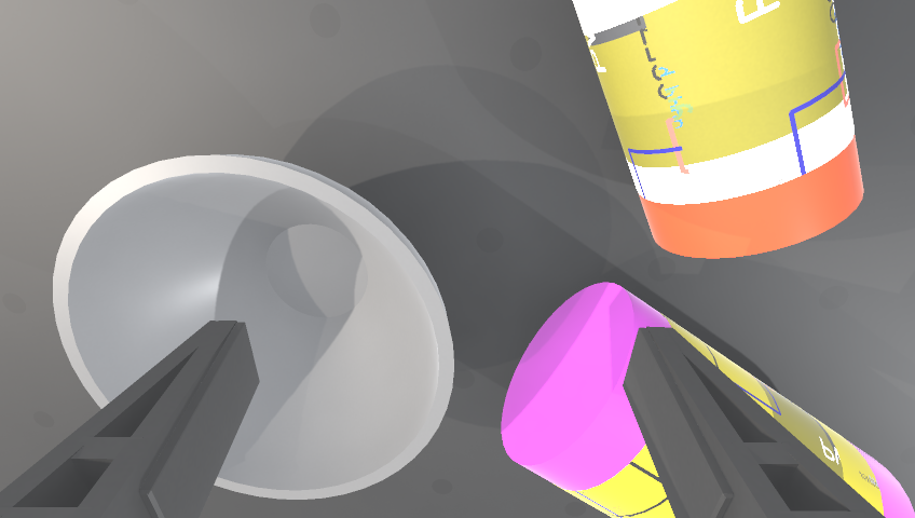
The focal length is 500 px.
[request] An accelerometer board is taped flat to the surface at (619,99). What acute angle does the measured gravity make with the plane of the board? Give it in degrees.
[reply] 18
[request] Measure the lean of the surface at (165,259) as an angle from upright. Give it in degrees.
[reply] 33
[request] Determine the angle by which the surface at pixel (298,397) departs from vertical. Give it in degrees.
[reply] 33
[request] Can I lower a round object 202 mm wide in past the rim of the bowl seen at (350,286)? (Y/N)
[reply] N
